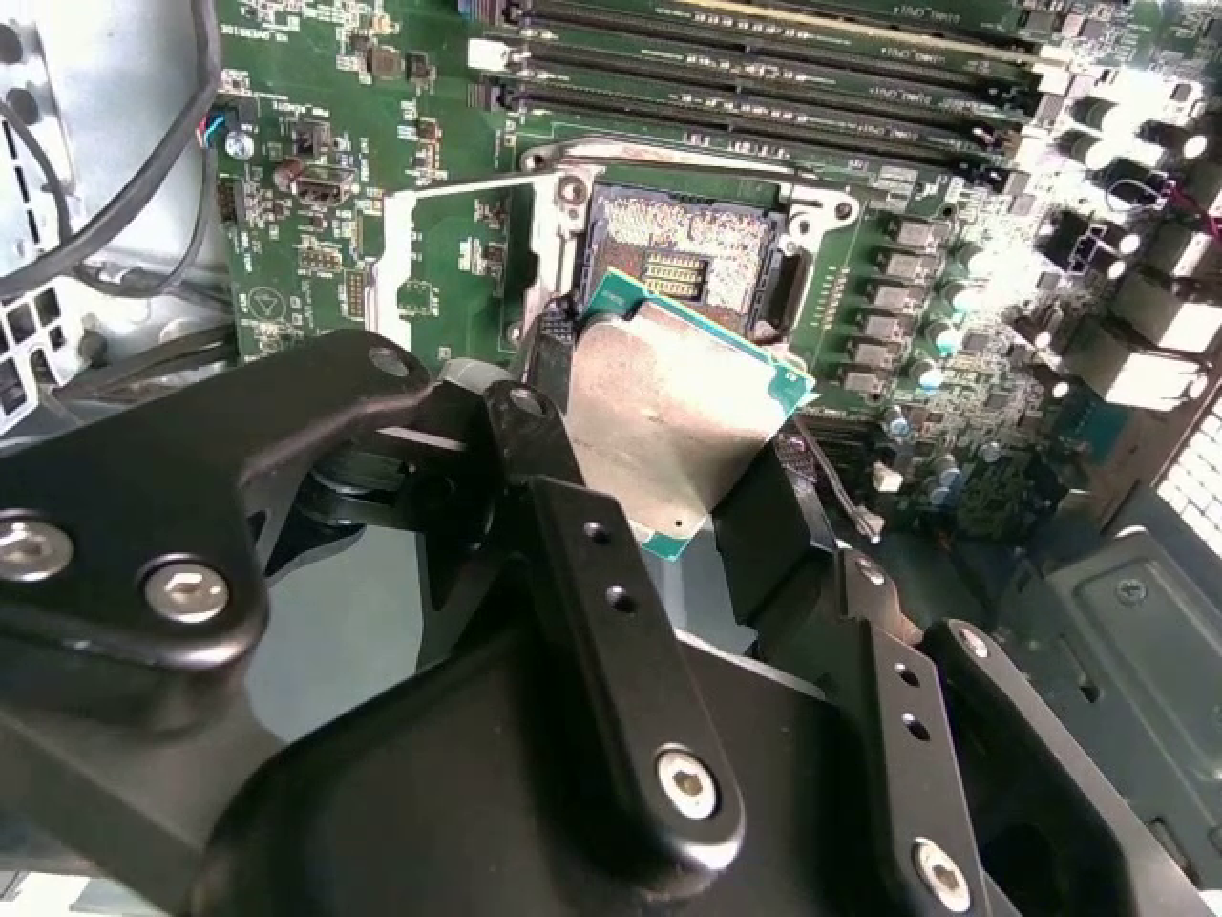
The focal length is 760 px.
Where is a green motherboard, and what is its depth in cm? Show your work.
Pixel: (905, 195)
Edge pixels: (231, 269), (1205, 269)
Apparent size = 1205 − 231 = 974 px
Physical size ≈ 30.1 cm
Distance = focal length × physical size / apparent size = 760 × 30.1 / 974 = 23.5 cm
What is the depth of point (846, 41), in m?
0.201
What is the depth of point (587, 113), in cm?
21.4
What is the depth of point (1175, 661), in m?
0.207
